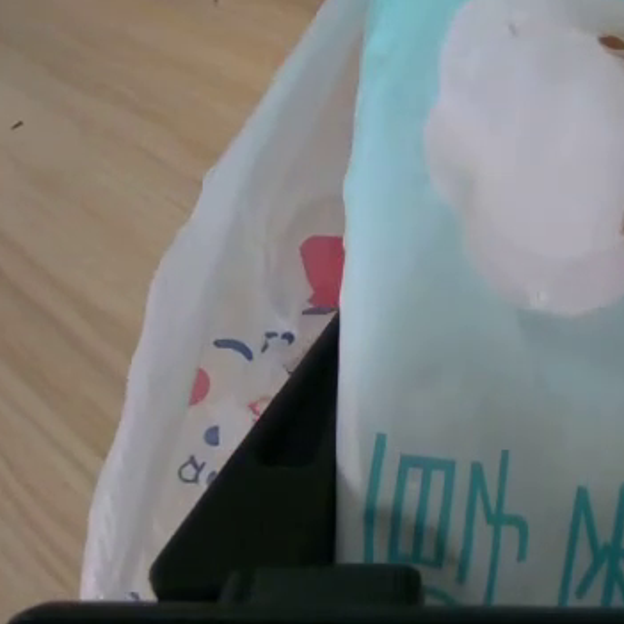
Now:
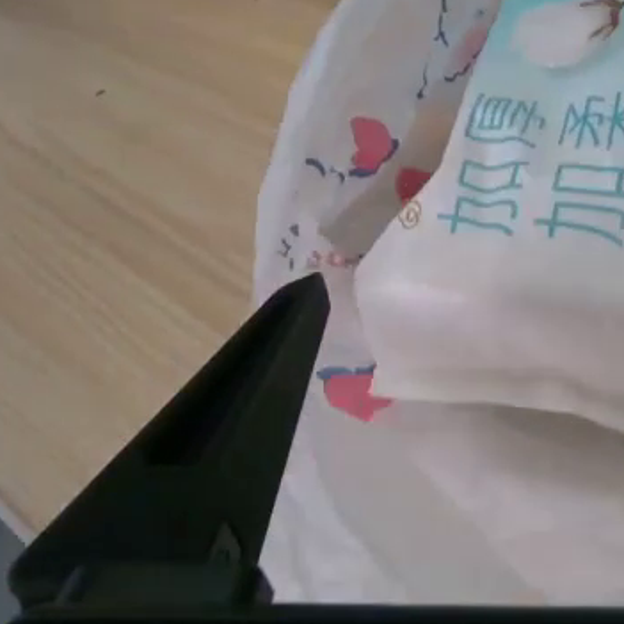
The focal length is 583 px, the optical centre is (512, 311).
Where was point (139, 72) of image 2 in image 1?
[68, 96]
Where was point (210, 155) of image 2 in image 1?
[146, 218]
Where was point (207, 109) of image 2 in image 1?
[147, 150]
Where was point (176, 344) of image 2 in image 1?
[78, 515]
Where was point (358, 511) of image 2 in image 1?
out of view
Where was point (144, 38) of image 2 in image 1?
[79, 49]
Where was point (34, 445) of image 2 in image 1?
out of view
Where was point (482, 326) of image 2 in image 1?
out of view
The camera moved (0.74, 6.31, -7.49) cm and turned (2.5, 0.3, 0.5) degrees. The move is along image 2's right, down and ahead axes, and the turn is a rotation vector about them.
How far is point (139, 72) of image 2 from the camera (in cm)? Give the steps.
Same point in image 1: (68, 96)
Lens distortion: small
With the camera's turn undone = (68, 96) rotated by (-2.5, -0.3, -0.5) degrees = (68, 127)
Parallax in x = 68 - 139 = -71 px
Pixels from centre = 68 - 512 = -444 px
Depth = (focal length * move right - pixels from centre * move ahead) / parallax = (583 * 0.74 - (-444) * (-7.49)) / (-71) = (431.42 - 3325.56) / (-71) = -2894.14 / (-71) = 40.8 cm
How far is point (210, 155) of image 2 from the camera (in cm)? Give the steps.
Same point in image 1: (146, 218)
Lens distortion: small
With the camera's turn undone = (146, 218) rotated by (-2.5, -0.3, -0.5) degrees = (143, 247)
Parallax in y = 247 - 155 = 92 px
Pixels from centre = 247 - 311 = -64 px
Depth = (focal length * move down - pixels from centre * move ahead) / parallax = (583 * 6.31 - (-64) * (-7.49)) / 92 = (3678.73 - 479.36) / 92 = 3199.37 / 92 = 34.8 cm
